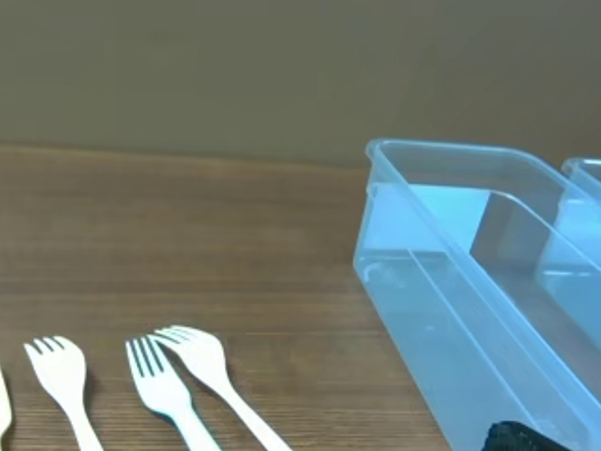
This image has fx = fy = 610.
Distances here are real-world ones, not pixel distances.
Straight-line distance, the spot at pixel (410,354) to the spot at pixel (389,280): 5.4 centimeters.
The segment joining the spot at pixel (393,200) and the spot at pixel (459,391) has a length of 13.1 centimeters.
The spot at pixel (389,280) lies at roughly 42.5 centimeters from the camera.
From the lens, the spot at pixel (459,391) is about 33.9 centimeters away.
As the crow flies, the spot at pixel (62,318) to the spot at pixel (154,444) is 11.4 centimeters.
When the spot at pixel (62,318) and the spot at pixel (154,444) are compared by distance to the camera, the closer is the spot at pixel (154,444).
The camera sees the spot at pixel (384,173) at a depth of 42.9 centimeters.
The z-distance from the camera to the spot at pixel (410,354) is 39.2 centimeters.
